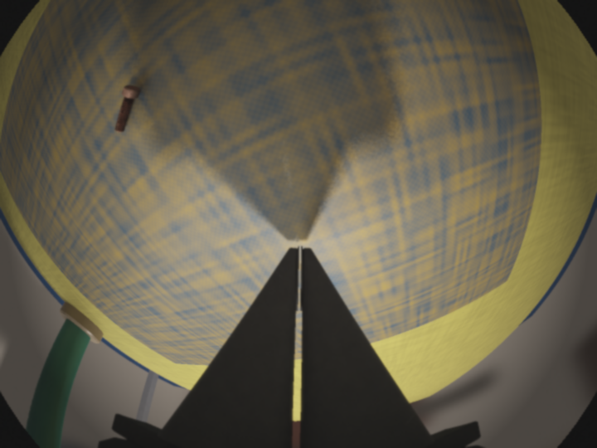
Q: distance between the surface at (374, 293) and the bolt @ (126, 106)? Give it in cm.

16.1 cm

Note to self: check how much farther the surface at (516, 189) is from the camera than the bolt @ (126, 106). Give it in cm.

2.5 cm

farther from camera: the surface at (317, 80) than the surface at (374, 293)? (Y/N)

N

